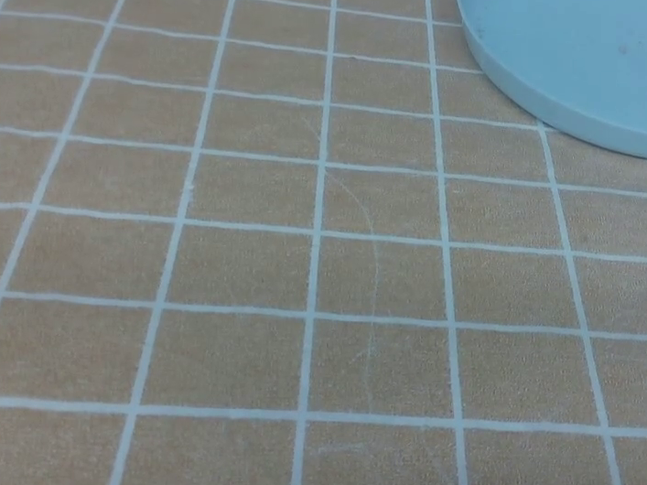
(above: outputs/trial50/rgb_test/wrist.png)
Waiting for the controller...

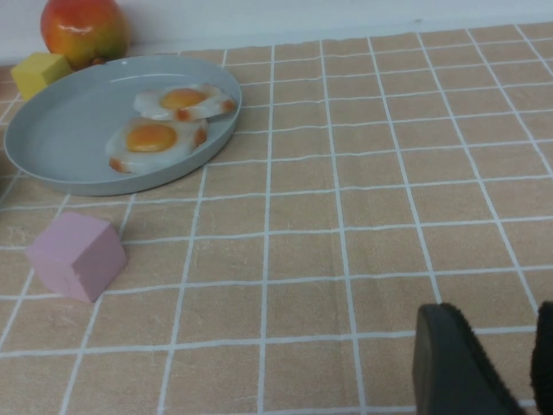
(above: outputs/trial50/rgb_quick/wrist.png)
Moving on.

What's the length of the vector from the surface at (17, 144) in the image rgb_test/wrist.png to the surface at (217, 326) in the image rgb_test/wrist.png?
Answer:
112 millimetres
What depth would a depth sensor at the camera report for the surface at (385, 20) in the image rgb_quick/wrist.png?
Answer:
542 millimetres
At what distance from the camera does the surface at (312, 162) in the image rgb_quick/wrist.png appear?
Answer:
382 millimetres
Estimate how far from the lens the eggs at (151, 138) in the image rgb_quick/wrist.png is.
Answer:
403 millimetres
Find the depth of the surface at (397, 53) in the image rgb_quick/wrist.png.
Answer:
498 millimetres
